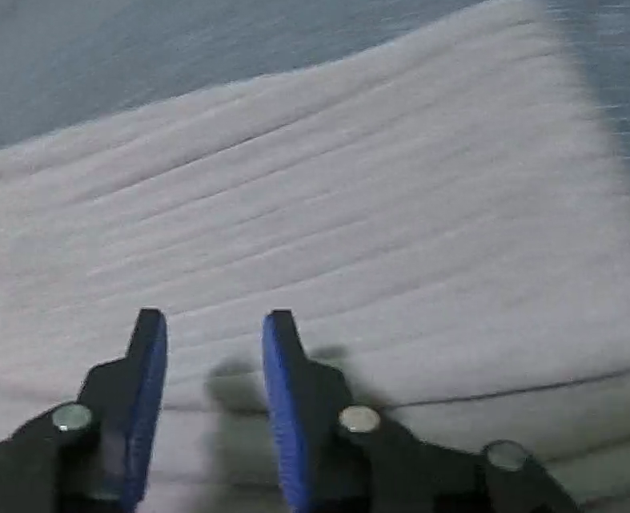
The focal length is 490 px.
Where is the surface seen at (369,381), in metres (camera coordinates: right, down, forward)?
(0.018, 0.040, 0.153)

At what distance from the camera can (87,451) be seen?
68mm

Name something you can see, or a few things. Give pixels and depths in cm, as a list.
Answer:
- garment (255, 195): 20.1 cm

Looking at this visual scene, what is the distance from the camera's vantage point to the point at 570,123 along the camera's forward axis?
0.540 ft

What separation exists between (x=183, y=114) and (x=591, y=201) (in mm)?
190

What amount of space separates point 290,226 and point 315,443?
0.387ft

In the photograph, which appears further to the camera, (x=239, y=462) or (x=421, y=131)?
(x=421, y=131)

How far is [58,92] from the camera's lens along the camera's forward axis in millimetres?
329

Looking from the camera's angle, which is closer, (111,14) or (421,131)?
(421,131)

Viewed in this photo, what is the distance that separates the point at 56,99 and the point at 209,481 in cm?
31.1

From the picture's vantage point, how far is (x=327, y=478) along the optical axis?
74mm

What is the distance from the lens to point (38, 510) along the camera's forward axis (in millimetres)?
52

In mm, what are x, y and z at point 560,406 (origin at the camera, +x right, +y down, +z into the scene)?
(74, 45, 128)

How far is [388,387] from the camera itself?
15.0 centimetres

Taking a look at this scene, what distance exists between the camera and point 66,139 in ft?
0.81

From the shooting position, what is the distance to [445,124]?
0.600ft

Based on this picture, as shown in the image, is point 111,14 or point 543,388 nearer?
point 543,388

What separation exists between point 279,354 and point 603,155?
0.14m
